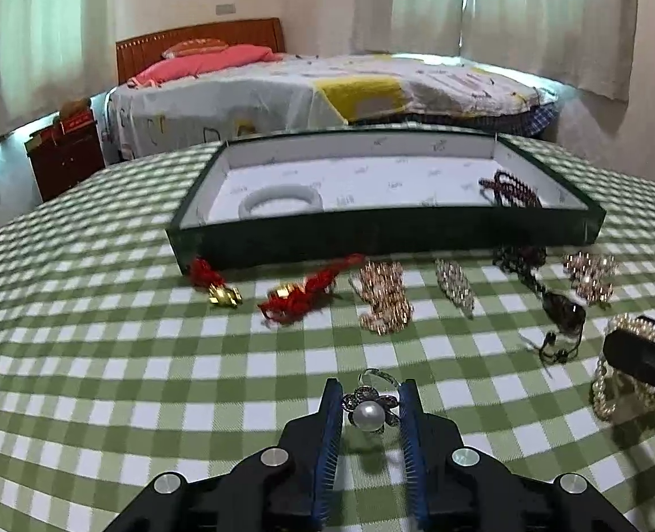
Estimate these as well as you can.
In camera coordinates, the spot at (628, 227) has a depth of 0.264 m.
Of the two, the spot at (586, 63) and the spot at (252, 31), the one nearest the camera is the spot at (586, 63).
Of the spot at (133, 388) and the spot at (144, 64), the one farther from the camera is the spot at (144, 64).
Between the spot at (318, 298) and the spot at (209, 484), the more distant from the lens is the spot at (318, 298).
A string stretched from the spot at (144, 64) to the spot at (209, 484) would measure 2.557 m.
Between the spot at (133, 388) and the spot at (586, 63), the distance is 1.808 m.
